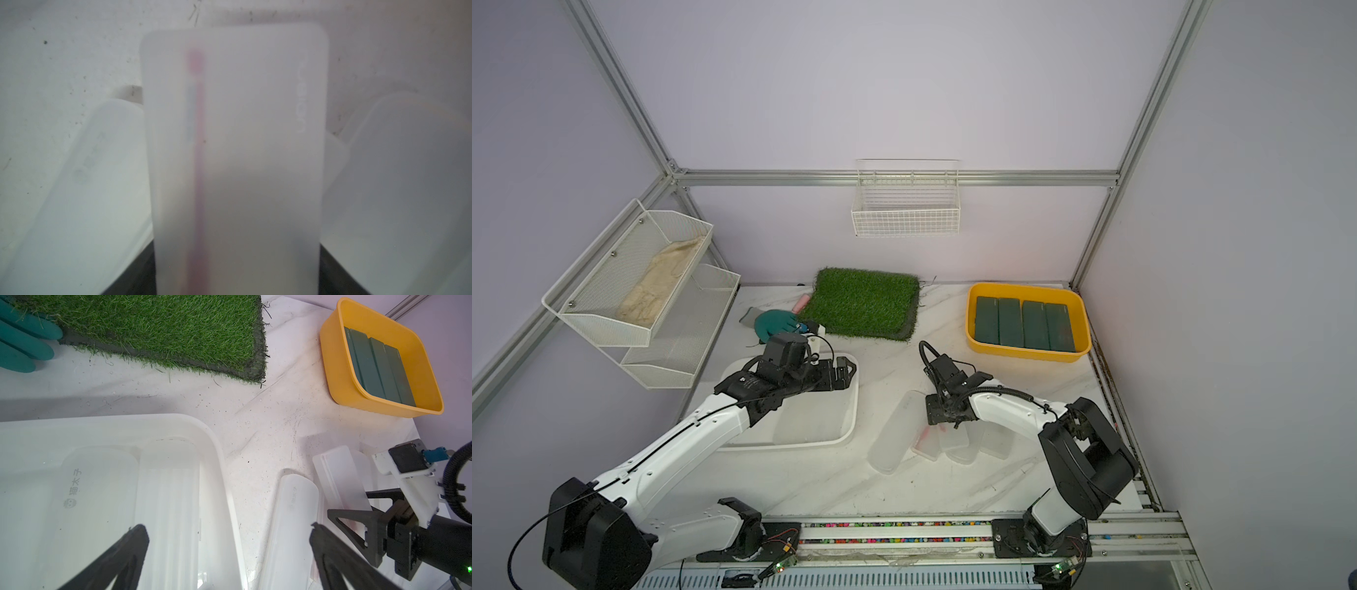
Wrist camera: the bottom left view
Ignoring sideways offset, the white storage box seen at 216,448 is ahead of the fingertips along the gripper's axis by 4.3 in.
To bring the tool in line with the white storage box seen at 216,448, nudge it left.
